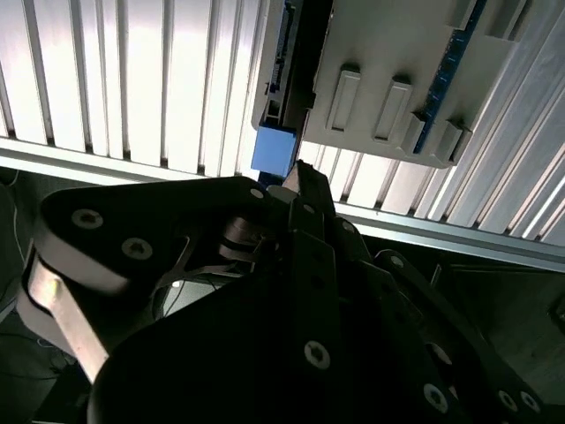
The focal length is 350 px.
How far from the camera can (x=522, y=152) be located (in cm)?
35.1

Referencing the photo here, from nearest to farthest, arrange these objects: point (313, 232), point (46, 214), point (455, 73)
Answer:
point (46, 214), point (313, 232), point (455, 73)

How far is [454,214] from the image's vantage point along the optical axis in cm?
39.2

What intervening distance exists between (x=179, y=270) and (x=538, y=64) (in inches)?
14.22

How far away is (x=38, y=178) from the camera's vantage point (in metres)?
1.330

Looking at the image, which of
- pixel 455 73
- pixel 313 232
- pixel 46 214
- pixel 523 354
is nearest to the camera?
pixel 46 214

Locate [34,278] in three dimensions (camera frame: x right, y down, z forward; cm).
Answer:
(-5.6, 1.6, 7.8)

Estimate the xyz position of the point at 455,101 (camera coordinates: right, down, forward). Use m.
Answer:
(0.160, -0.100, 0.319)

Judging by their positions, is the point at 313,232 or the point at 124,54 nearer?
the point at 313,232

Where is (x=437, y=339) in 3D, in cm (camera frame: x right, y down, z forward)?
(4.3, 3.6, 9.6)

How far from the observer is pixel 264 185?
0.199 meters

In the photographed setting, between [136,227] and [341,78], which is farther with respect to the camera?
[341,78]

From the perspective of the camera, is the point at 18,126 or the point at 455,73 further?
the point at 18,126

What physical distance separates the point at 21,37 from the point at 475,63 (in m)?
0.402

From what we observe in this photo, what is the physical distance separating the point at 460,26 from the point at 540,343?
1583mm

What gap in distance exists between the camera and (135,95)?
0.334 m

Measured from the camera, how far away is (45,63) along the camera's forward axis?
320mm

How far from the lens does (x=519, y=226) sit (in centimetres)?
39.7

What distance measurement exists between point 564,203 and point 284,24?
38.8 cm

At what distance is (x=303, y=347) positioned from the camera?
0.213ft

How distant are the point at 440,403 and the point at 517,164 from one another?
0.372 m

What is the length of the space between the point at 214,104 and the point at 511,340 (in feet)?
5.117

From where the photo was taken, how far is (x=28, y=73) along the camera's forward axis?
1.069 feet
